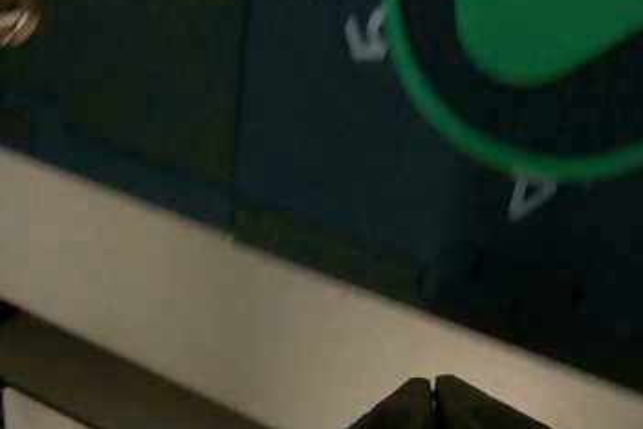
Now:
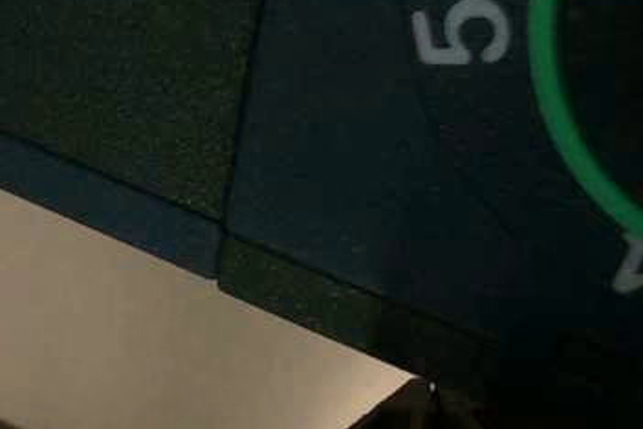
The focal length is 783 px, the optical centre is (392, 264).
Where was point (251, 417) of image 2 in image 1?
[295, 305]
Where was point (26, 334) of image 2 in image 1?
[91, 240]
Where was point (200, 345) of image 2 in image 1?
hidden
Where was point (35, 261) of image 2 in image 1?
hidden
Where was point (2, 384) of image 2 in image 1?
[70, 293]
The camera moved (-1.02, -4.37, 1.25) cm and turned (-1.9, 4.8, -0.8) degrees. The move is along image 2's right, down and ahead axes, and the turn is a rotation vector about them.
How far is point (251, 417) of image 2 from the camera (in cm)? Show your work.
Match in image 1: (295, 305)
Lens distortion: small
With the camera's turn undone = (295, 305) rotated by (1.9, -4.8, 0.8) degrees = (227, 278)
Shift in y = 278 - 417 = -139 px
Pixels from centre = 278 - 264 = 14 px
Depth = (focal length * move down - pixels from centre * move ahead) / shift = (783 * (-4.37) - 14 * 1.25) / (-139) = (-3421.71 - 17.5) / (-139) = -3439.21 / (-139) = 24.7 cm
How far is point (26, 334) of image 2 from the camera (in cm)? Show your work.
Match in image 1: (91, 240)
Lens distortion: small
With the camera's turn undone = (91, 240) rotated by (1.9, -4.8, 0.8) degrees = (13, 208)
Shift in y = 208 - 334 = -126 px
Pixels from centre = 208 - 264 = -56 px
Depth = (focal length * move down - pixels from centre * move ahead) / shift = (783 * (-4.37) - (-56) * 1.25) / (-126) = (-3421.71 - (-70)) / (-126) = -3351.71 / (-126) = 26.6 cm
